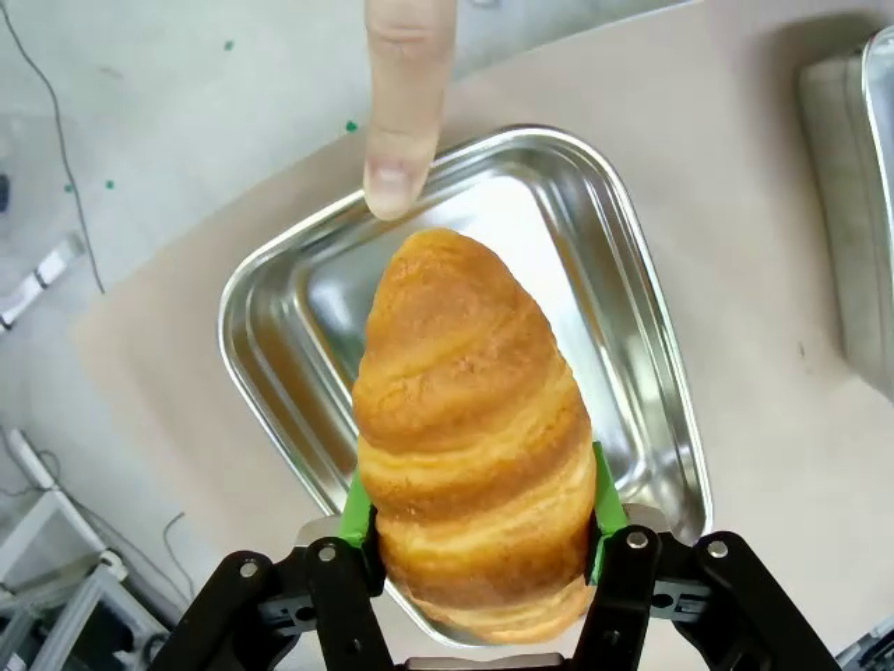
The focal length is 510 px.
### narrower than 9.8 centimeters, the bread at [474, 434]?
Yes

